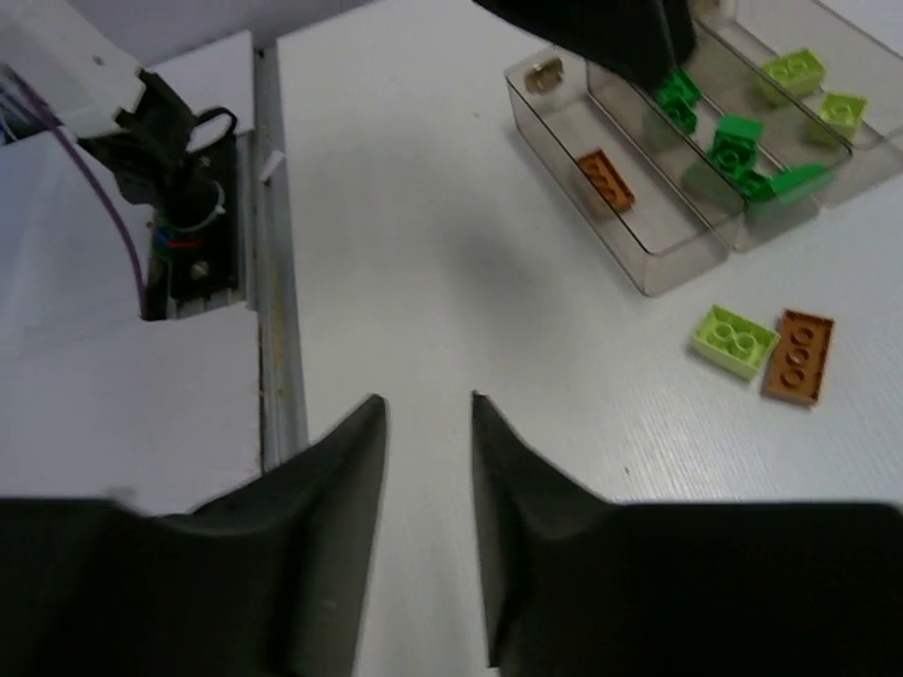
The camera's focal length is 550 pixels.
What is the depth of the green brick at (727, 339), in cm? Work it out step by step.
Physical size: about 4.7 cm
Edges: (701, 326), (766, 358)
Size in the image = sqrt((766 - 701)^2 + (358 - 326)^2) = 72 px
Distance = focal length * physical size / size in the image = 550 * 4.7 / 72 = 35.9 cm
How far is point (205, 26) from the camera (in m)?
0.701
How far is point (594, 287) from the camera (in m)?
0.443
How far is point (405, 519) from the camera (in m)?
0.401
